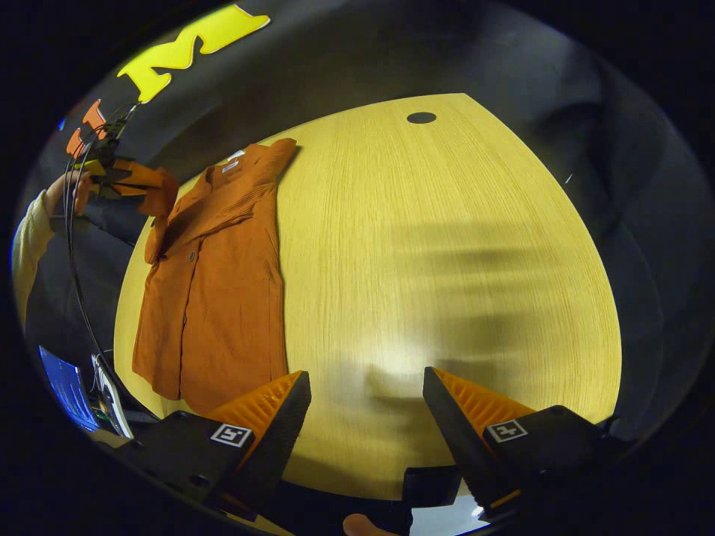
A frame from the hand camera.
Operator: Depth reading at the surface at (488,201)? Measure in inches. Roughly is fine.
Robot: 10 in
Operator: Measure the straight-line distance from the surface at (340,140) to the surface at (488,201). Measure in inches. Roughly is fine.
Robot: 12 in
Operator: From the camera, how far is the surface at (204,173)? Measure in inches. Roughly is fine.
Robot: 20 in
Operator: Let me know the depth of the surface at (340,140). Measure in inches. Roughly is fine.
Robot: 16 in
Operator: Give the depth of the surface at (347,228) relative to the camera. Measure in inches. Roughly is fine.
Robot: 12 in
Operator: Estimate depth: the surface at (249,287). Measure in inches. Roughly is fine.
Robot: 12 in
